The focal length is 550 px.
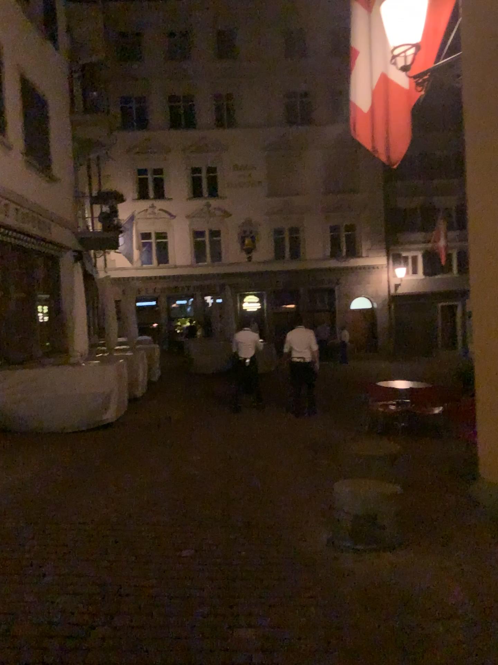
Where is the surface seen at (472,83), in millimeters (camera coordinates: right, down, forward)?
(1722, -1857, 4230)

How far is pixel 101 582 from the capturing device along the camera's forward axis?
3309mm

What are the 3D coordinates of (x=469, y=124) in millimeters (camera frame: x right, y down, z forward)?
(1746, -1578, 4340)

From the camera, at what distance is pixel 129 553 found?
12.2 ft

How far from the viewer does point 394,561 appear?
3520mm

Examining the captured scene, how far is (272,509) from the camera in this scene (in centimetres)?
460

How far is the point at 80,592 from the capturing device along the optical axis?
10.5 ft

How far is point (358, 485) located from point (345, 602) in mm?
1098

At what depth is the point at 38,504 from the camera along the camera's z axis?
4680mm

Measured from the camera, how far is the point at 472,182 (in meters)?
4.39

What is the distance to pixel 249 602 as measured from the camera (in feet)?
10.2

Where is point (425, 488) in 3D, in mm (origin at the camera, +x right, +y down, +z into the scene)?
(1533, 1407, 4758)

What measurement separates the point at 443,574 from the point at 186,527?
186 centimetres

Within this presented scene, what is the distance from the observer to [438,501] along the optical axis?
4473 millimetres
